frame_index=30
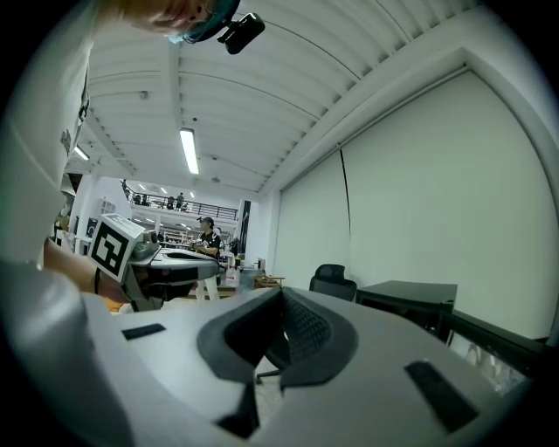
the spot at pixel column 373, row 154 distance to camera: 1.09 m
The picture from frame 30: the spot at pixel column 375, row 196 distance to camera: 1.07 m
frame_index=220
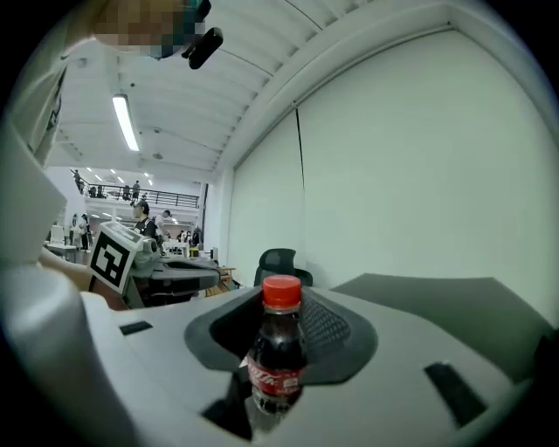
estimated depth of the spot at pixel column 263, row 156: 1.60 m
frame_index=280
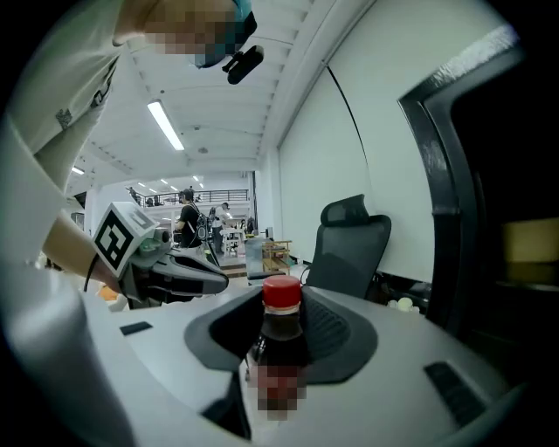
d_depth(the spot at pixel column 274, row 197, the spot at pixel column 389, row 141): 1.88 m
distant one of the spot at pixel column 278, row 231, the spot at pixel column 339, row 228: the spot at pixel column 278, row 231
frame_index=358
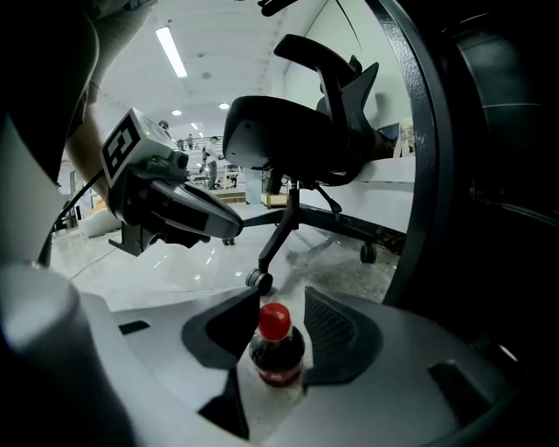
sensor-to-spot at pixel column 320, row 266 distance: 0.44 m
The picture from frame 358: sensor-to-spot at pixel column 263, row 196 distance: 2.13 m
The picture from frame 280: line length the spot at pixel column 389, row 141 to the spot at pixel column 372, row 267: 0.69 m
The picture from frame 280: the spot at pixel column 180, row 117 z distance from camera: 1.54 m
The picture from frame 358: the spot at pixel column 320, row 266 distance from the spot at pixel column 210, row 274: 0.38 m
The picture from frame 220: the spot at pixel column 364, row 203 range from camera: 0.65 m
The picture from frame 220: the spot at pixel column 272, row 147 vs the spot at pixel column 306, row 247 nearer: the spot at pixel column 306, row 247
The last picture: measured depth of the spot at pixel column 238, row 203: 2.40 m
